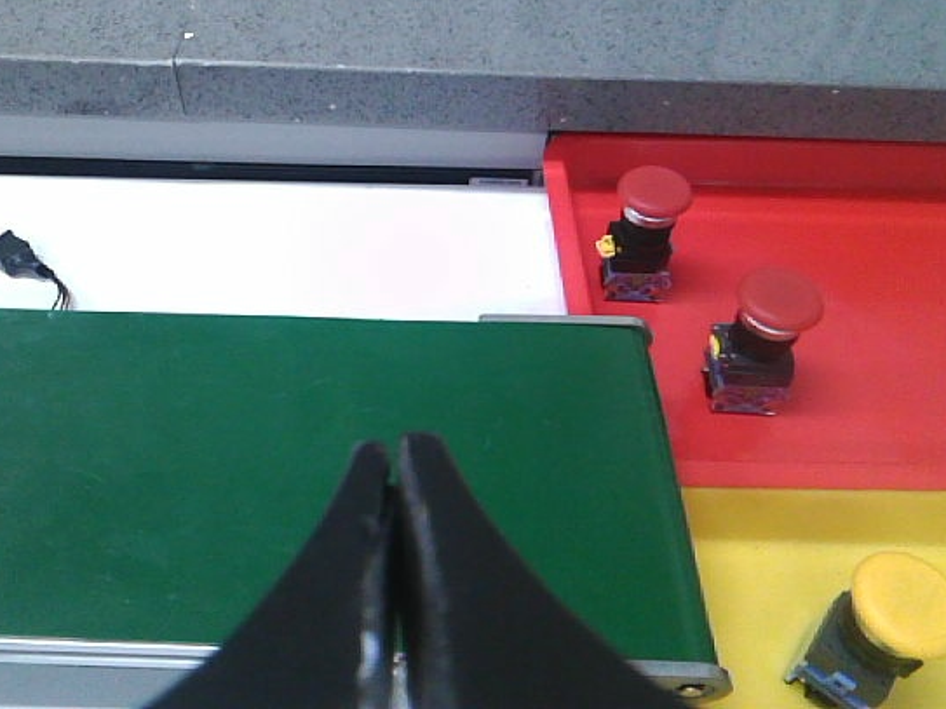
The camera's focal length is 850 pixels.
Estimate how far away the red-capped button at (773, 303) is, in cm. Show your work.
Real size ≈ 3.7 cm
Edges: (744, 320), (811, 282)
Size in the image = sqrt((811 - 744)^2 + (320 - 282)^2) = 77 px
Distance = focal length * real size / size in the image = 850 * 3.7 / 77 = 40.8 cm
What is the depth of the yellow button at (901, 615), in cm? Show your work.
Real size ≈ 3.6 cm
Edges: (901, 553), (901, 655)
Size in the image = 655 - 553 = 102 px
Distance = focal length * real size / size in the image = 850 * 3.6 / 102 = 30.0 cm
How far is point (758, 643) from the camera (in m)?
0.361
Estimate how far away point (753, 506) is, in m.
0.382
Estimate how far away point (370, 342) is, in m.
0.386
